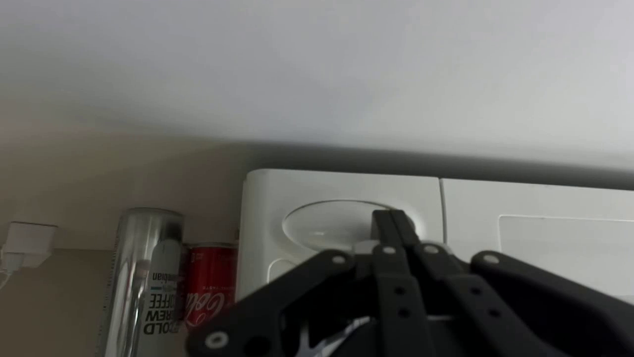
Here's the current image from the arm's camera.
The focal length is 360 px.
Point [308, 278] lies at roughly 10.6 centimetres from the camera.
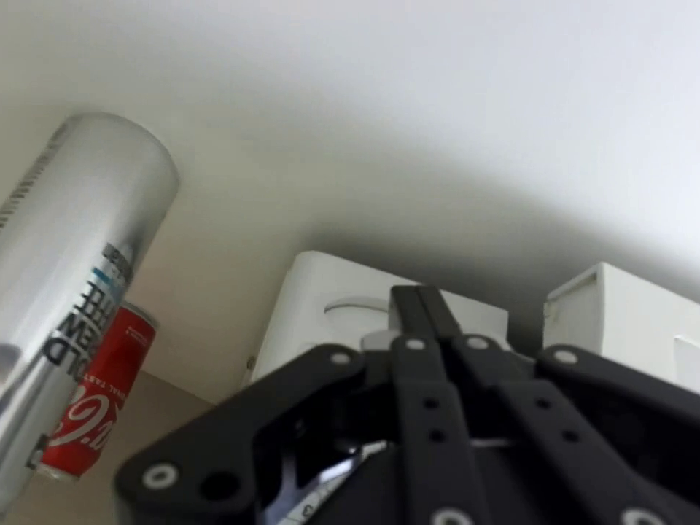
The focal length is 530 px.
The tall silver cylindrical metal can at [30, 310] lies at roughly 17.3 centimetres from the camera.
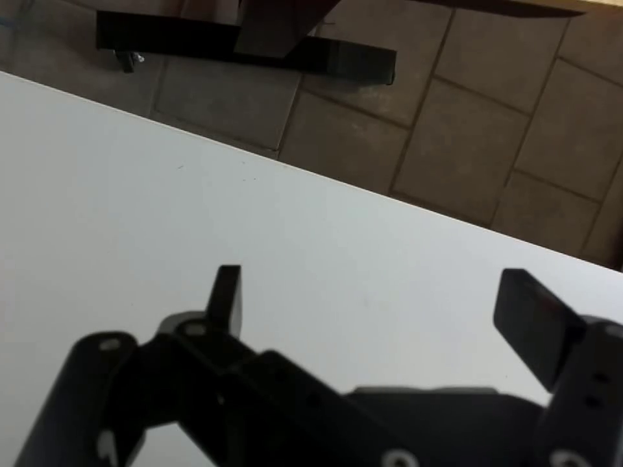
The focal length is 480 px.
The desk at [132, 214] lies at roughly 40.2 centimetres from the camera.
